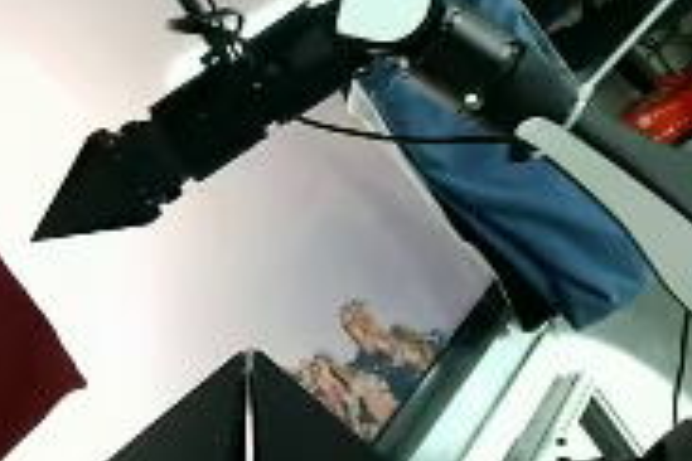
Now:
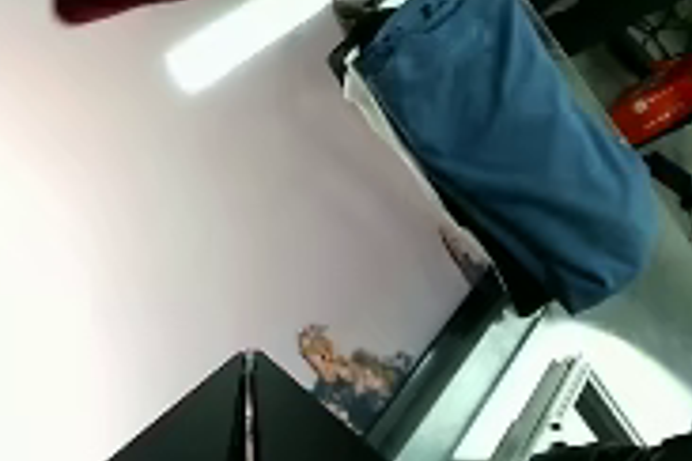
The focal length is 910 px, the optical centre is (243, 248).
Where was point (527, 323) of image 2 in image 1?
[532, 336]
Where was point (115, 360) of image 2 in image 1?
[119, 374]
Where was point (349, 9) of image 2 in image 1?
hidden
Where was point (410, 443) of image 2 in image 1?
[414, 458]
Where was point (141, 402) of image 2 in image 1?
[146, 416]
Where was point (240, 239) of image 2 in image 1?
[244, 254]
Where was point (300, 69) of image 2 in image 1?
hidden
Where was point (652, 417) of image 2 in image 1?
[657, 433]
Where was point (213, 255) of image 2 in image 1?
[218, 269]
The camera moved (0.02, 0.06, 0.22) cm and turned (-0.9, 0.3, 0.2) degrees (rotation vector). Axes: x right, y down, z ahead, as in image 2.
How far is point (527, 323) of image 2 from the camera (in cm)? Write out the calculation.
Match in image 1: (532, 336)
Lens distortion: small
Without the rotation = (532, 336) rotated by (0.9, -0.3, -0.2) degrees = (527, 320)
Parallax in y = 320 - 323 = -3 px, too small to triangulate
Depth ≈ 90.7 cm
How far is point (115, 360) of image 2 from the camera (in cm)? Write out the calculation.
Match in image 1: (119, 374)
Lens distortion: small
Without the rotation = (119, 374) rotated by (0.9, -0.3, -0.2) degrees = (115, 360)
Parallax in x = 115 - 115 = 0 px, too small to triangulate
Depth ≈ 63.0 cm
